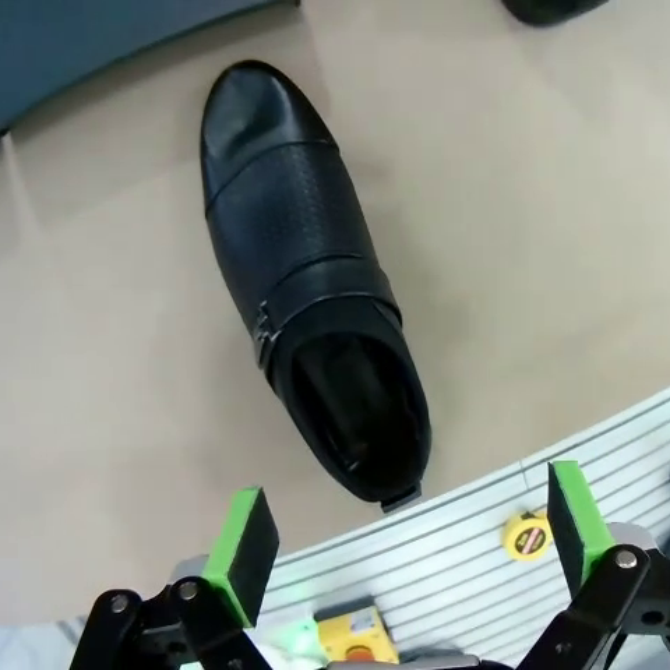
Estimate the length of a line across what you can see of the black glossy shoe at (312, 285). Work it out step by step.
True size ≈ 8.0 cm
Edge pixels: (241, 312), (377, 262)
Size in the image = sqrt((377 - 241)^2 + (312 - 262)^2) = 145 px
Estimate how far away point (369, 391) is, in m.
0.267
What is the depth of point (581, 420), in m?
0.385
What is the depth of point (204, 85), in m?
0.283
